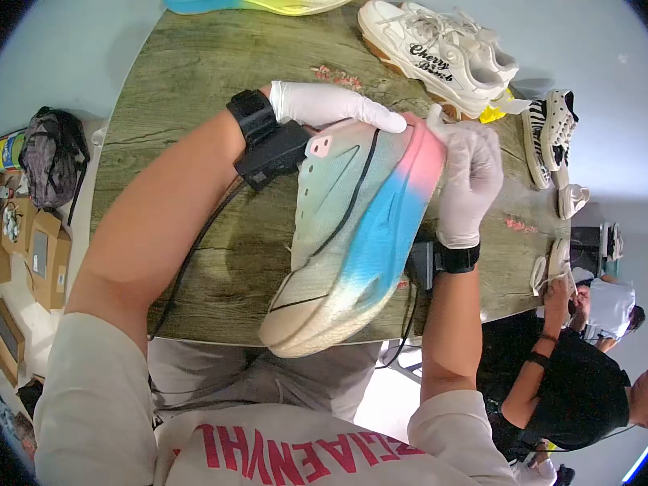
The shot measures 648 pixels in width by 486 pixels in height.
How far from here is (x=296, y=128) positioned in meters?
0.218

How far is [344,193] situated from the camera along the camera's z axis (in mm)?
203

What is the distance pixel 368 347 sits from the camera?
43.3 centimetres

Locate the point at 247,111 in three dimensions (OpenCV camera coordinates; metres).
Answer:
(-0.072, -0.123, 0.203)

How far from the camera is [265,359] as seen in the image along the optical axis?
39.2 centimetres

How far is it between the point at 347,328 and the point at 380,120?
17.9 cm

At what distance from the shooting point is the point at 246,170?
8.50 inches

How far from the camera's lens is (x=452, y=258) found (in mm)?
273

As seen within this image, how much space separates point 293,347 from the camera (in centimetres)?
18.6

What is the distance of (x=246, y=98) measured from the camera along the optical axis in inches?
7.91

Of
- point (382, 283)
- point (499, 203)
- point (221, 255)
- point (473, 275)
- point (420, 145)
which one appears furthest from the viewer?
point (499, 203)

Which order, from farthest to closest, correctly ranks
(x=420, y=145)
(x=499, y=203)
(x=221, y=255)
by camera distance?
1. (x=499, y=203)
2. (x=221, y=255)
3. (x=420, y=145)

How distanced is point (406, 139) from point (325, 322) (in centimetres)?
18.8

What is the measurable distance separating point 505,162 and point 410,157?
35.3 centimetres

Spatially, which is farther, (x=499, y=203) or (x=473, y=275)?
(x=499, y=203)

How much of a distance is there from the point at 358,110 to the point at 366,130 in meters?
0.021

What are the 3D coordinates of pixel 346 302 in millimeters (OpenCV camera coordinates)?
(17, 45, 185)

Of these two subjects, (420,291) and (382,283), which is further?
(420,291)

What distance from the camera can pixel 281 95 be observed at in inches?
7.92

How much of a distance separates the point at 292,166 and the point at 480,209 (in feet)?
0.676

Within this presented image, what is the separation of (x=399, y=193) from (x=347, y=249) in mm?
76

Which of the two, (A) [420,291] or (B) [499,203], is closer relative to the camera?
(A) [420,291]

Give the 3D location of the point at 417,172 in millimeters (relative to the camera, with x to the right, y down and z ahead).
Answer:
(90, -69, 223)
